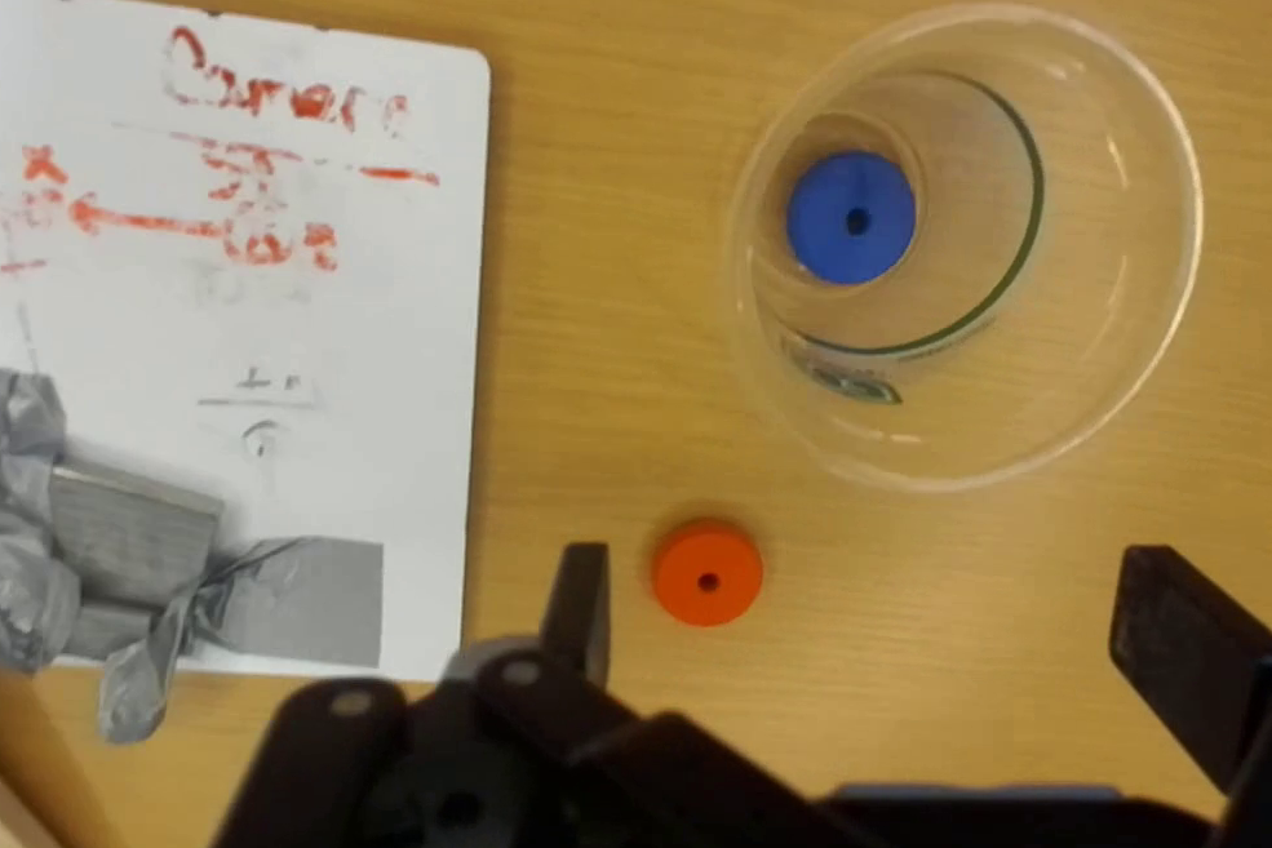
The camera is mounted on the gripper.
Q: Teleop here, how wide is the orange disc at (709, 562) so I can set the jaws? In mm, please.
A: About 36 mm
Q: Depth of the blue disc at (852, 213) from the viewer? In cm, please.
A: About 27.1 cm
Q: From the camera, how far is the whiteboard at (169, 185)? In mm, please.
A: About 257 mm
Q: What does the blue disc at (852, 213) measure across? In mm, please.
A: About 37 mm
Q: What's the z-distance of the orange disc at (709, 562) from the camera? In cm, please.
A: About 30.9 cm
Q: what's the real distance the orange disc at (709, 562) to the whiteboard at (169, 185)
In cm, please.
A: About 19.1 cm
